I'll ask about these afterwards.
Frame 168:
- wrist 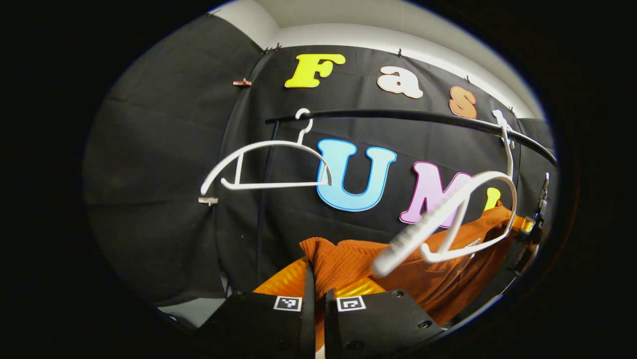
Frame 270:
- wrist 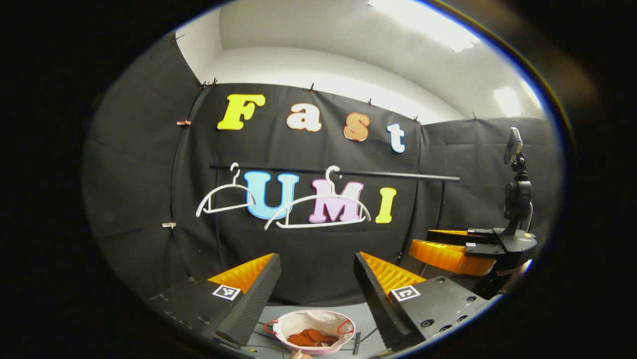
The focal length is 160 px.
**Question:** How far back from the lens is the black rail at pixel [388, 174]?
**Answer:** around 410 millimetres

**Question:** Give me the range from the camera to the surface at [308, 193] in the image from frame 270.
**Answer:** around 909 millimetres

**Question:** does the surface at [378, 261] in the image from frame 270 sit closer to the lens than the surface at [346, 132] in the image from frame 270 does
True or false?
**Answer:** true

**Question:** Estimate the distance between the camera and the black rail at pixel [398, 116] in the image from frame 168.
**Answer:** around 187 millimetres

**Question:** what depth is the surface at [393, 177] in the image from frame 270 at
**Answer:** around 410 millimetres

